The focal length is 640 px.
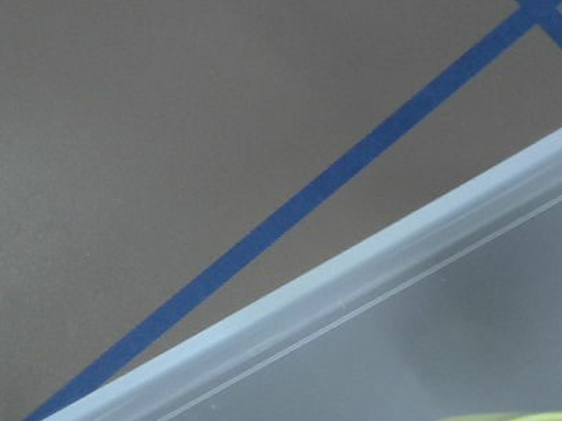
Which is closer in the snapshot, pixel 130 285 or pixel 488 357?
pixel 488 357

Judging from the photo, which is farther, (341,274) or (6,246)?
(6,246)

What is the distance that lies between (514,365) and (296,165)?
121mm

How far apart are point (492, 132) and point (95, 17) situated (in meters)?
0.18

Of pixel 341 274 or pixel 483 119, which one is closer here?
pixel 341 274

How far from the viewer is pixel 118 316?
0.926ft

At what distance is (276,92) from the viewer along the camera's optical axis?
27.7 cm

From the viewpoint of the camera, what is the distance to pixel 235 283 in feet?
0.90

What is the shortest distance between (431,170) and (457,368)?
0.08m

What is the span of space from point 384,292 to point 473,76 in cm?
9.7

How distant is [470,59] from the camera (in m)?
0.26

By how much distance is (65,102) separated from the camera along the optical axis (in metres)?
0.30

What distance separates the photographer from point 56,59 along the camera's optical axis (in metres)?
0.30

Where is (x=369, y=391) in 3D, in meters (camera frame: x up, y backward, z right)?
(-0.073, -0.255, 0.036)

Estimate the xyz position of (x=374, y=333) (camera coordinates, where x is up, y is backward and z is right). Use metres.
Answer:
(-0.050, -0.257, 0.038)

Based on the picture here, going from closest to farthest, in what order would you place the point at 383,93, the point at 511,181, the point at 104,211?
the point at 511,181 → the point at 383,93 → the point at 104,211

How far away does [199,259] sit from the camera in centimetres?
27.7

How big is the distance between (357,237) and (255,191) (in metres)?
0.05

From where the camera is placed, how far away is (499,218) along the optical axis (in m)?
0.25

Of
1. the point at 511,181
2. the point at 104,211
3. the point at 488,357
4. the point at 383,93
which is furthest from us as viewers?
the point at 104,211

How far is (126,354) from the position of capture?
280 millimetres

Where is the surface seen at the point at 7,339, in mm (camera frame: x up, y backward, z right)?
(-57, -292, -120)
